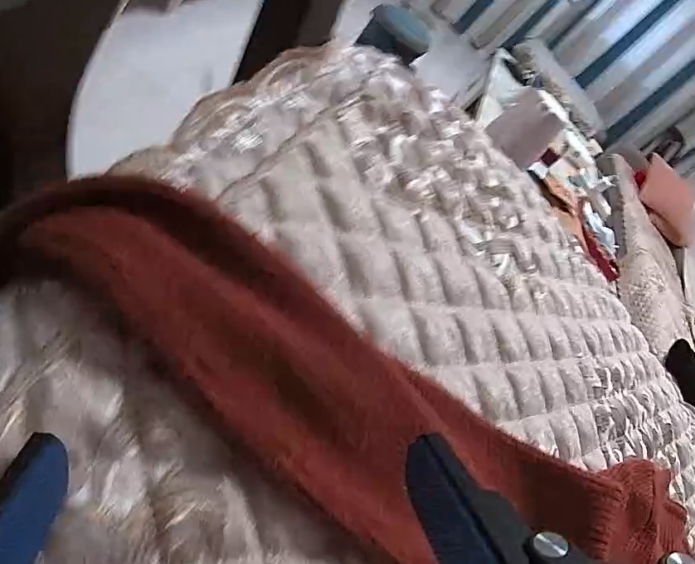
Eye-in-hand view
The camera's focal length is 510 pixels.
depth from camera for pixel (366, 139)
~0.240 m
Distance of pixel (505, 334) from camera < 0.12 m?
no
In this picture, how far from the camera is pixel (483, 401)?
~0.200 m
